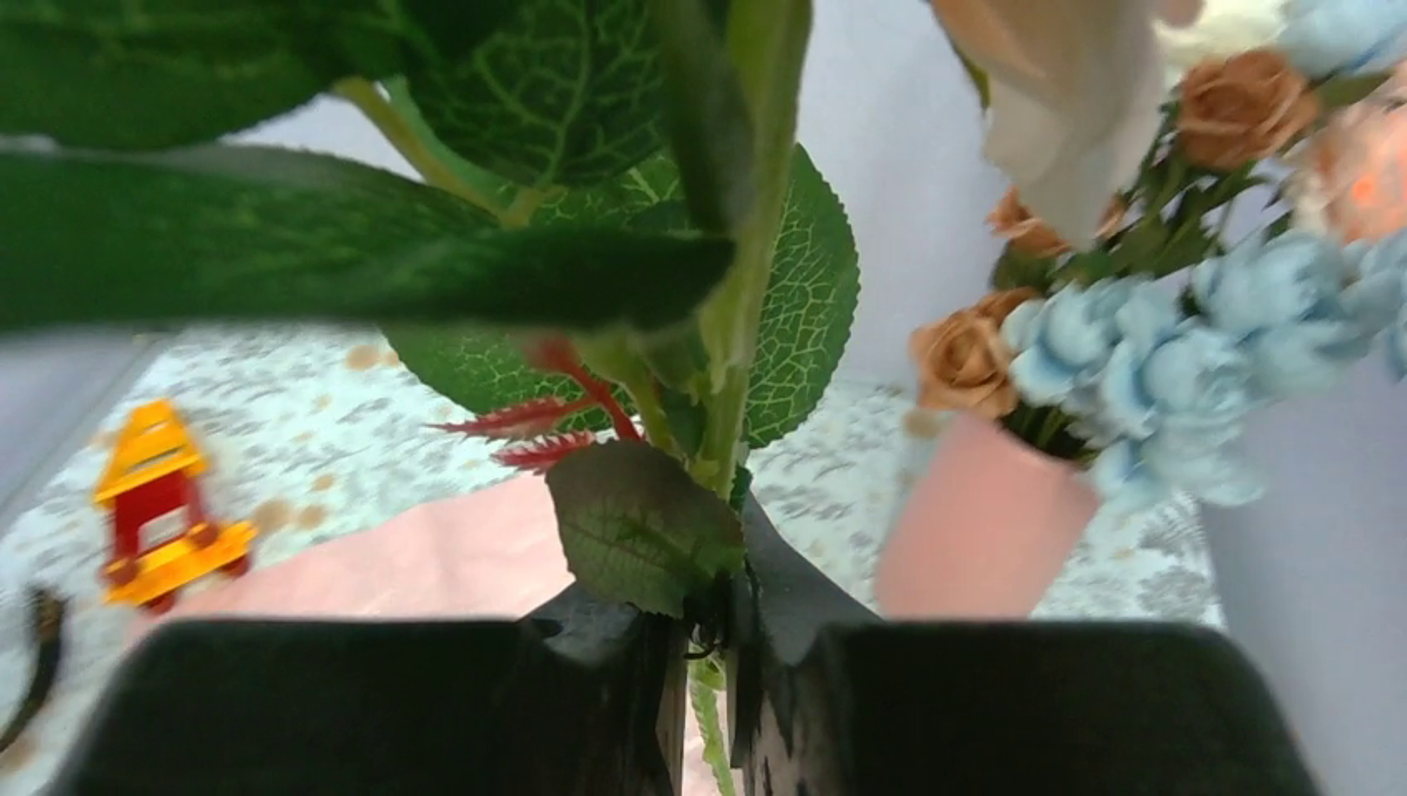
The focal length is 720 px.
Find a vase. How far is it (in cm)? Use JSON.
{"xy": [999, 506], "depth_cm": 40.8}
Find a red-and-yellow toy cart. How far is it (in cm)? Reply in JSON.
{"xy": [148, 485], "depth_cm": 67.3}
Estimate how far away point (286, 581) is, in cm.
63.8
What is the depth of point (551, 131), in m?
0.064
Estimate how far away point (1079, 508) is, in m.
0.396
